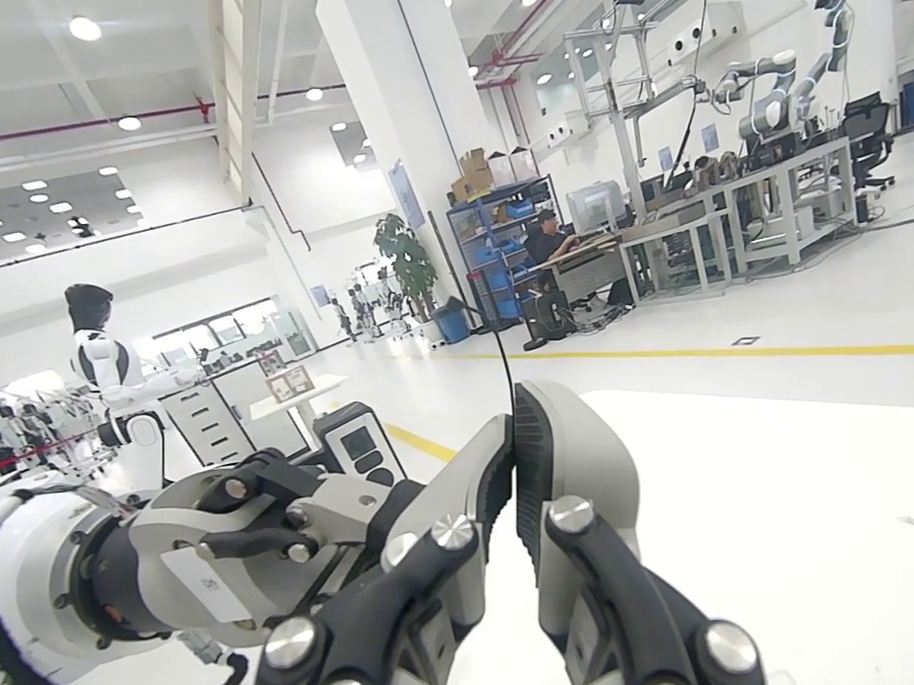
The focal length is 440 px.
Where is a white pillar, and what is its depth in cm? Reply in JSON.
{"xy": [393, 40], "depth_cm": 410.9}
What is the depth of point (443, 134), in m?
4.433
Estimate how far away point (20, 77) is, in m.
4.526
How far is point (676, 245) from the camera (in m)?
4.143
